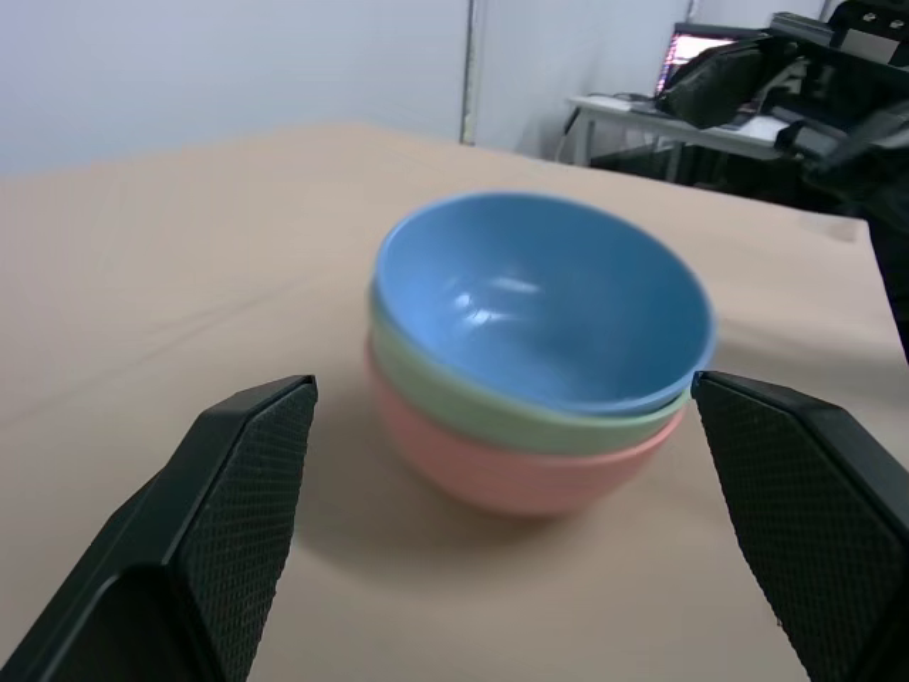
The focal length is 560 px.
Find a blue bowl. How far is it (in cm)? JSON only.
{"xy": [544, 299], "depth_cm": 28.1}
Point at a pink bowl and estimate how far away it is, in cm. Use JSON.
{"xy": [503, 482], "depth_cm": 19.9}
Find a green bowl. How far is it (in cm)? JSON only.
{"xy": [477, 412], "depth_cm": 18.3}
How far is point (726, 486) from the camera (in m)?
0.092
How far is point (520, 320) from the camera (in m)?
0.282
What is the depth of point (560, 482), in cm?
19.4
